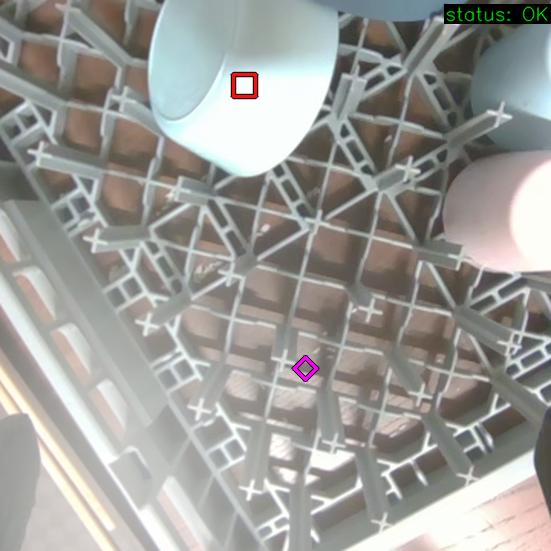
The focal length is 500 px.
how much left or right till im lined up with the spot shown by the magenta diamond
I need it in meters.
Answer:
0.013 to the right
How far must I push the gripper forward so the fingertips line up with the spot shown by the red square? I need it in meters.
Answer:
0.173
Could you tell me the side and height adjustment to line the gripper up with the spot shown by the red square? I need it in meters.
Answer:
0.020 to the left, 0.055 up
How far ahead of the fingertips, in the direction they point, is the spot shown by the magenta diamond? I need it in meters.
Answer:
0.224
